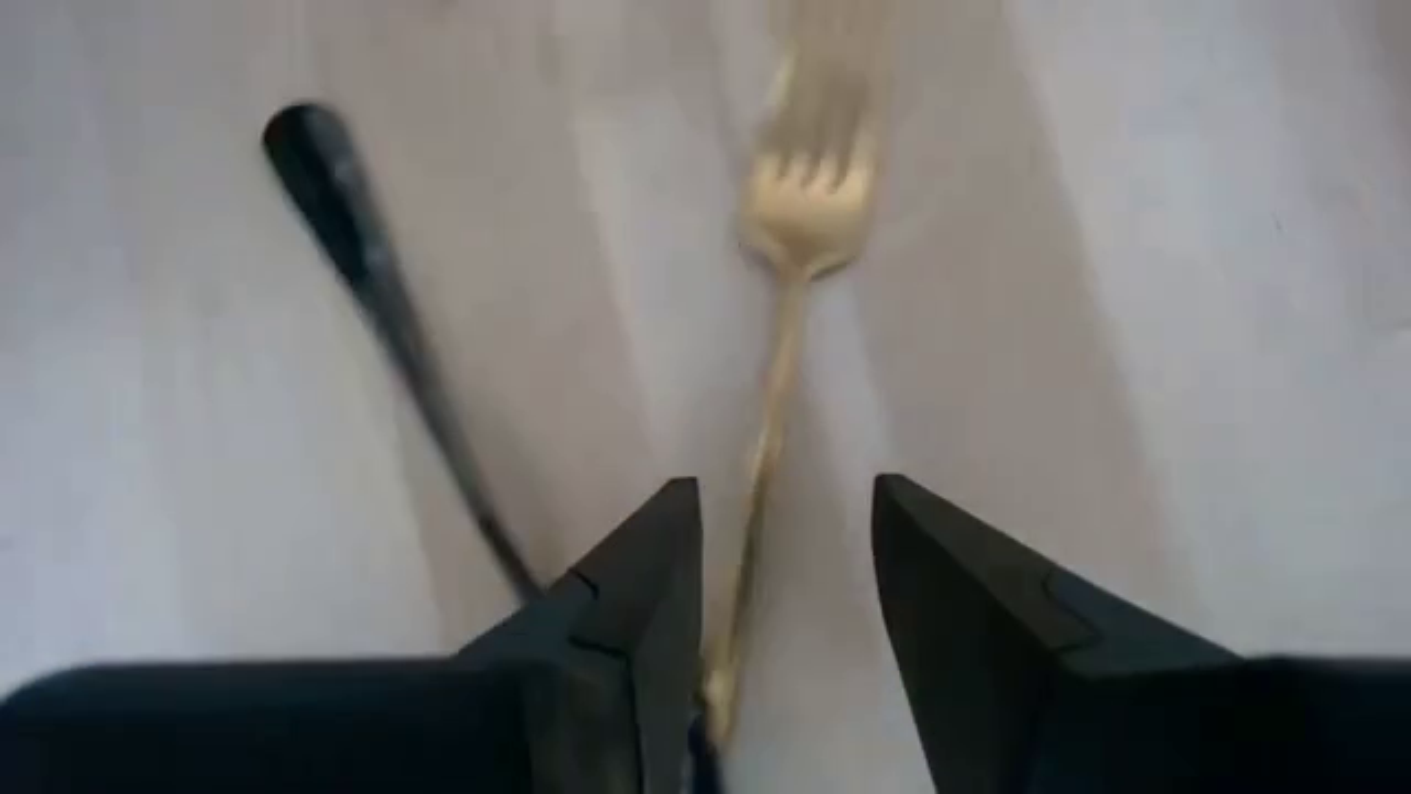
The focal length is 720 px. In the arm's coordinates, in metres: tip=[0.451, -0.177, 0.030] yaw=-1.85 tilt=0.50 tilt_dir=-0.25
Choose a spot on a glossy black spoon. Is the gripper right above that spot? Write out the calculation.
Glossy black spoon: at (389, 331)
Spot straight below the gripper: (766, 516)
Gap right in the picture ≈ -0.071 m
Gap up in the picture ≈ 0.034 m
Picture right, in the arm's axes = (cos(yaw), sin(yaw)) = (cos(-1.85), sin(-1.85)) = (-0.276, -0.961)
Picture up, in the arm's axes = (-sin(yaw), cos(yaw)) = (0.961, -0.276)
Move = gap right × picture right + gap up × picture up = -0.071 × (-0.276, -0.961) + 0.034 × (0.961, -0.276) = (0.052, 0.059) m
Target = tip + move = (0.451, -0.177) + (0.052, 0.059) = (0.503, -0.118) m
Distance to move = √(0.052² + 0.059²) = 0.079 m
Lined up (within 0.02 m)? 0.079 ≥ 0.02, so no
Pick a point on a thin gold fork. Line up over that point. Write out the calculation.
Thin gold fork: at (777, 378)
Spot straight below the gripper: (766, 516)
Gap right in the picture ≈ 0.002 m
Gap up in the picture ≈ 0.025 m
Picture right, in the arm's axes = (cos(yaw), sin(yaw)) = (cos(-1.85), sin(-1.85)) = (-0.276, -0.961)
Picture up, in the arm's axes = (-sin(yaw), cos(yaw)) = (0.961, -0.276)
Move = gap right × picture right + gap up × picture up = 0.002 × (-0.276, -0.961) + 0.025 × (0.961, -0.276) = (0.023, -0.009) m
Target = tip + move = (0.451, -0.177) + (0.023, -0.009) = (0.474, -0.186) m
Distance to move = √(0.023² + (-0.009)²) = 0.025 m
Lined up before the move (within 0.02 m)? 0.025 ≥ 0.02, so no
